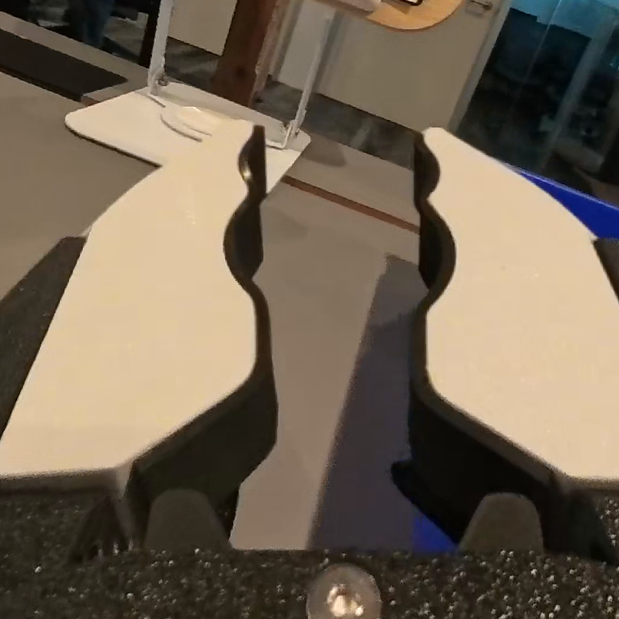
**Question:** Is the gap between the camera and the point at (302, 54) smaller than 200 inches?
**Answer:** yes

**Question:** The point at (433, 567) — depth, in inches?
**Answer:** Around 2.2 inches.

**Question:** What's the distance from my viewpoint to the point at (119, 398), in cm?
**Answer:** Around 7.4 centimeters.

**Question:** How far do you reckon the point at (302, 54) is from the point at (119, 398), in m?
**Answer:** Around 3.983 meters.

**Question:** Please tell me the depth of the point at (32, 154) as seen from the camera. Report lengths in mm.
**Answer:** The camera is 408 millimeters from the point at (32, 154).

